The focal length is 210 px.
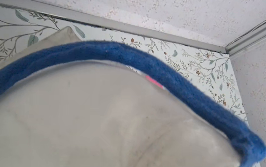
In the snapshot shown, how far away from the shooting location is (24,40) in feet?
1.196

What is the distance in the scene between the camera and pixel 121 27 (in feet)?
1.728

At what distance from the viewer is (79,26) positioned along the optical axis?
44.3 cm

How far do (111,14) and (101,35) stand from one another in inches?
2.97

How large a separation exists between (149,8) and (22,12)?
10.94 inches

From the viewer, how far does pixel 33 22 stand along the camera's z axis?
38.6 cm

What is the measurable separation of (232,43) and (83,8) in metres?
0.549

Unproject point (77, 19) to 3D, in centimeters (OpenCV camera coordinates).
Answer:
(-11.5, -11.8, 46.1)

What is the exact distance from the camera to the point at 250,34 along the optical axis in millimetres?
747

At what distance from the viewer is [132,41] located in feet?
1.677

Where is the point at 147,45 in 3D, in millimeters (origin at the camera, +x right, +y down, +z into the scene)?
(32, -81, 536)

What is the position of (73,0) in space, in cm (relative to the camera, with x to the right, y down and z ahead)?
(-12.2, -15.0, 45.6)

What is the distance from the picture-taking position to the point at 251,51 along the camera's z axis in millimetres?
770

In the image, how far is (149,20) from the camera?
568 millimetres

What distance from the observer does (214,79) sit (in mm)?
651
